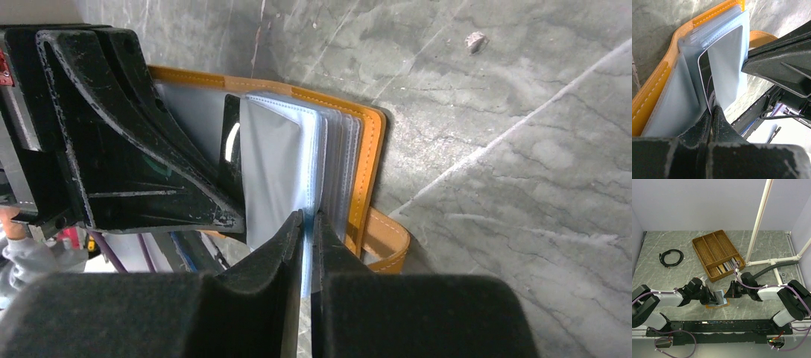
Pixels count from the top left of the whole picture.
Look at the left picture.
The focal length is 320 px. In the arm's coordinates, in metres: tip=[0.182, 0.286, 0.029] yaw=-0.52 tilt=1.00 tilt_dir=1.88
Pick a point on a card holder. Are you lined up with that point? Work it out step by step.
Card holder: pixel (371, 161)
Spot straight below the gripper: (337, 209)
Error right in the image ≈ 0.023 m
Error up in the image ≈ 0.028 m
Image right, in the arm's axes = (cos(yaw), sin(yaw)) = (cos(-0.52), sin(-0.52)) = (0.868, -0.497)
Image up, in the arm's axes = (-sin(yaw), cos(yaw)) = (0.497, 0.868)
Move = error right × image right + error up × image up = 0.023 × (0.868, -0.497) + 0.028 × (0.497, 0.868) = (0.034, 0.013) m
Goal = tip + move = (0.182, 0.286) + (0.034, 0.013) = (0.216, 0.299) m
Length of the move = √(0.034² + 0.013²) = 0.036 m
Lined up (within 0.02 m)? 0.036 ≥ 0.02, so no
